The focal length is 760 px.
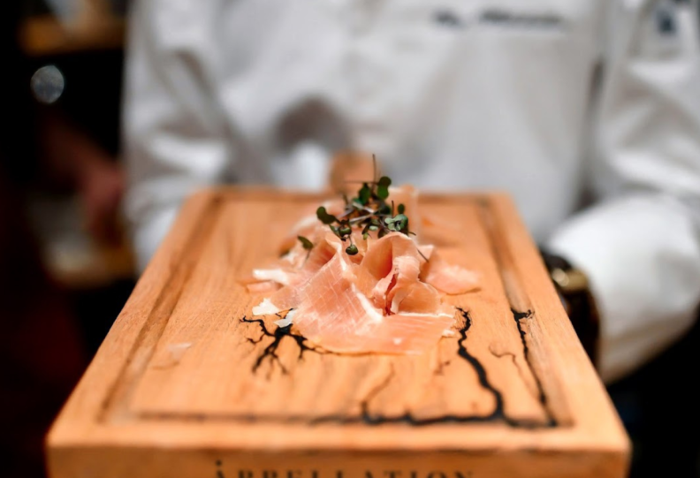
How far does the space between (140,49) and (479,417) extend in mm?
752

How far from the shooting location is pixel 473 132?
3.19ft

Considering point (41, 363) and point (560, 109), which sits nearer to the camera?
point (560, 109)

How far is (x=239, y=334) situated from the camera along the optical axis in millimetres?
594

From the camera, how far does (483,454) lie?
1.56 ft

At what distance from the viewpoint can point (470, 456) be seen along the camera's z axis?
48 centimetres

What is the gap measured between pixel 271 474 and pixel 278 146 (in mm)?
605

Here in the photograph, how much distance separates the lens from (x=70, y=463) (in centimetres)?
49

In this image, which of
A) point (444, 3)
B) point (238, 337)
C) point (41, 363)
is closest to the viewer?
point (238, 337)

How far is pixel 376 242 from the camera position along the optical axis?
61 cm

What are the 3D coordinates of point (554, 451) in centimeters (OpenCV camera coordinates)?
(13, 13, 47)

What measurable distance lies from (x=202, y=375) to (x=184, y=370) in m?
0.02

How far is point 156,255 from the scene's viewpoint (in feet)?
2.35

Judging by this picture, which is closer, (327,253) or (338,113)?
(327,253)

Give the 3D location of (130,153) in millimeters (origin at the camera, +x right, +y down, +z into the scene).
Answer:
(-308, -121, 1075)

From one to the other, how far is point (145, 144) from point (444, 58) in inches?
16.6

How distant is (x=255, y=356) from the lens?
56cm

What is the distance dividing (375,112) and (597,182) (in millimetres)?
319

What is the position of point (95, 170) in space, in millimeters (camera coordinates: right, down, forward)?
(-451, -121, 1366)

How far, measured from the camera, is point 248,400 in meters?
0.52

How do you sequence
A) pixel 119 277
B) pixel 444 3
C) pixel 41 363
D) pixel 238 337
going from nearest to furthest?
pixel 238 337, pixel 444 3, pixel 41 363, pixel 119 277

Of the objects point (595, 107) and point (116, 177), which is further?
point (116, 177)

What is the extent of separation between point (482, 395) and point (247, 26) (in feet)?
2.15
